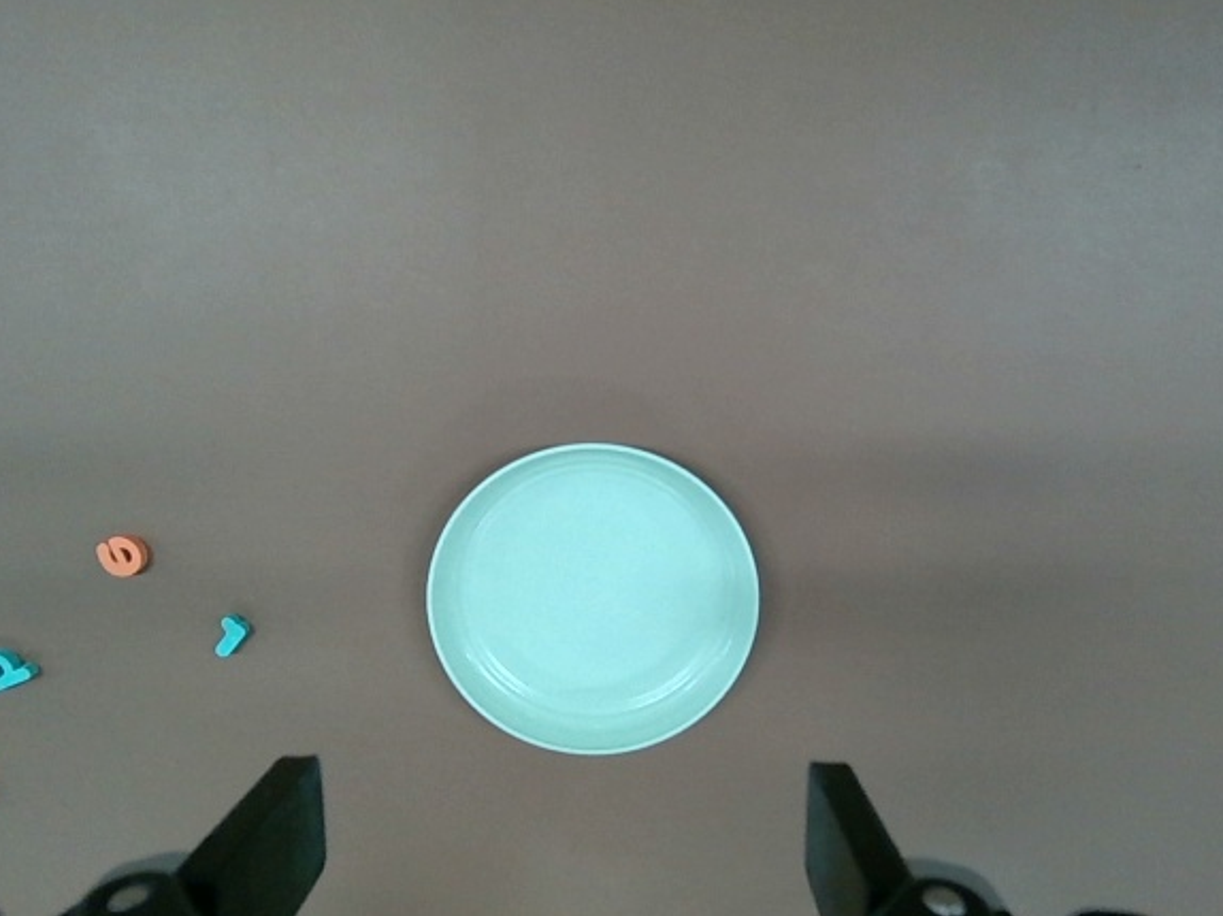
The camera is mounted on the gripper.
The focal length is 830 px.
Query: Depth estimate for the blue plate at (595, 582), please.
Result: 0.513 m.
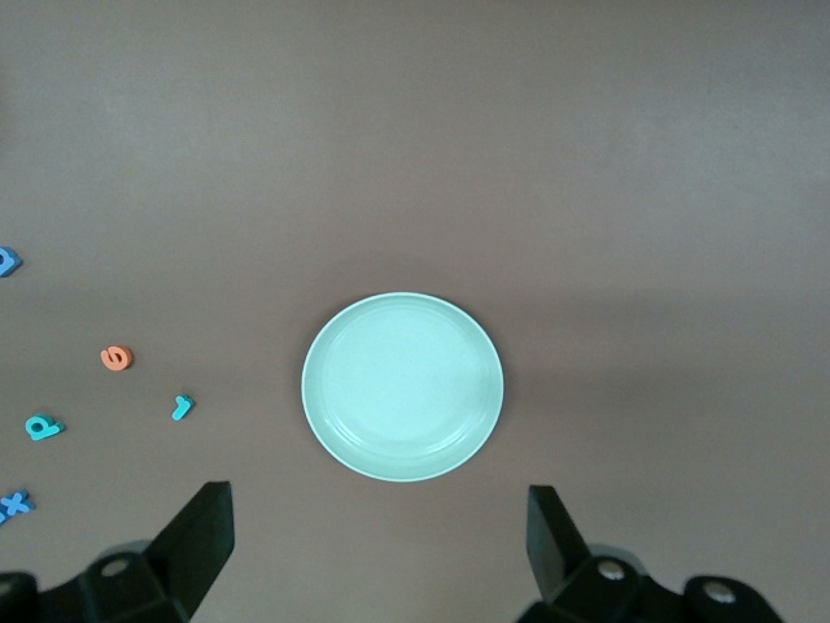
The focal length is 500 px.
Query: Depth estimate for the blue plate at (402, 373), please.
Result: 0.512 m.
